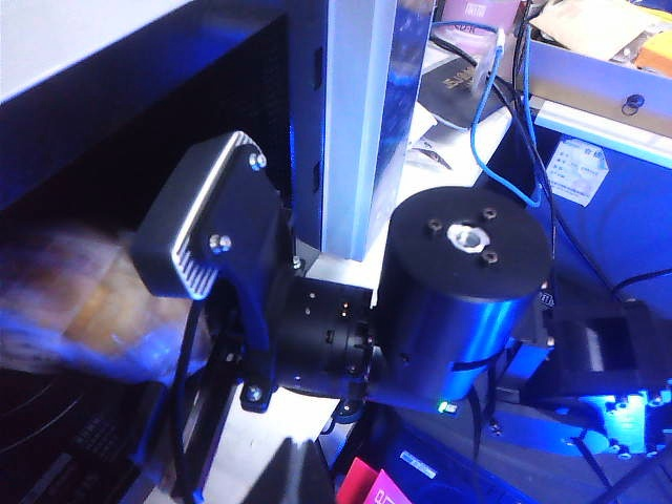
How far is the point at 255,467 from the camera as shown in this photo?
30.4 centimetres

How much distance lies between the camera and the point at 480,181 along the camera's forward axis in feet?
2.271

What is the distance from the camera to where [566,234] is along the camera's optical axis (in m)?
0.703

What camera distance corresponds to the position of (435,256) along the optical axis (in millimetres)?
175

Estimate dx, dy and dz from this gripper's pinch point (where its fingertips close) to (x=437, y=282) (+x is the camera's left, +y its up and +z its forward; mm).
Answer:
(-42, 27, 73)

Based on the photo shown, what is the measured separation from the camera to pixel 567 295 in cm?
75.4

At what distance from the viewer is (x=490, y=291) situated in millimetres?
165

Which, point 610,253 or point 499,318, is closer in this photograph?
point 499,318

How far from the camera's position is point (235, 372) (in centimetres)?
22.6

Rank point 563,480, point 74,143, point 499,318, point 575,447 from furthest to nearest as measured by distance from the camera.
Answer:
point 563,480, point 575,447, point 499,318, point 74,143

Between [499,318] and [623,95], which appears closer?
[499,318]

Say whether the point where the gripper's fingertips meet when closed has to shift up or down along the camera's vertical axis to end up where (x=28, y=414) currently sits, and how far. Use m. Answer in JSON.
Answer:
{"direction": "down", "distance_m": 0.054}

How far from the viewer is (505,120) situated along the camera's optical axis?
61.0 centimetres

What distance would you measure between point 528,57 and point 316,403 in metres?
0.497

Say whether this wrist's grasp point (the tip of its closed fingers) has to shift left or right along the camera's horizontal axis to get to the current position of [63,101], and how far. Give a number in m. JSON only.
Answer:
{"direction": "left", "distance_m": 0.057}

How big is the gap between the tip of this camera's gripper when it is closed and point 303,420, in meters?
0.243

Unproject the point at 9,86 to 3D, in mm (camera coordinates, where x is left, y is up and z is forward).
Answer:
(75, 37, 107)

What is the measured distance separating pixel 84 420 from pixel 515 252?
0.253 metres

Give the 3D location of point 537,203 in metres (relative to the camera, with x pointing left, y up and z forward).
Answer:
(-0.260, 0.068, 0.647)

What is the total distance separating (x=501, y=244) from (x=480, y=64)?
17.79 inches

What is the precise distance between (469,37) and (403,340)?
586 millimetres

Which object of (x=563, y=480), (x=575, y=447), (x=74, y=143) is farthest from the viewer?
(x=563, y=480)

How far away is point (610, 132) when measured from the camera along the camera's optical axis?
0.587 meters

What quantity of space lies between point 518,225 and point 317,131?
0.376 feet

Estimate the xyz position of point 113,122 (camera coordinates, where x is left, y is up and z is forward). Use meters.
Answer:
(0.061, 0.035, 0.127)

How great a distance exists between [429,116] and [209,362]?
1.313ft
